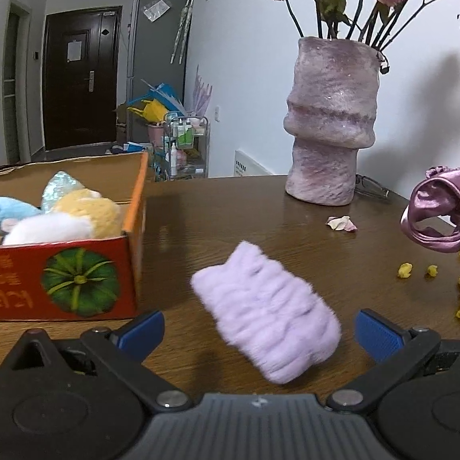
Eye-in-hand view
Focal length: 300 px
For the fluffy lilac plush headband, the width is 0.06 m.
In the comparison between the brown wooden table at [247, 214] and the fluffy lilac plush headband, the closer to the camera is the fluffy lilac plush headband.
